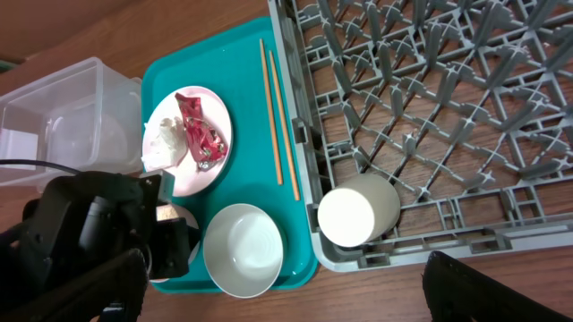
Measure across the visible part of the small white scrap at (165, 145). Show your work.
Physical span ≈ 5.7 cm
Endpoints: (153, 138), (184, 155)
Span in the image = √((184 - 153)² + (155 - 138)²) = 35 px
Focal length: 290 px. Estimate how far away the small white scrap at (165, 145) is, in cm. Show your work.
Distance from the camera = focal length × physical span / span in the image = 290 × 5.7 / 35 = 47.2 cm
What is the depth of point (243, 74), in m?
0.477
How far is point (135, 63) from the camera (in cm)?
59.4
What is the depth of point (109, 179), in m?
0.264
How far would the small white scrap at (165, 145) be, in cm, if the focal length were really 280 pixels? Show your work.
Distance from the camera = focal length × physical span / span in the image = 280 × 5.7 / 35 = 45.6 cm
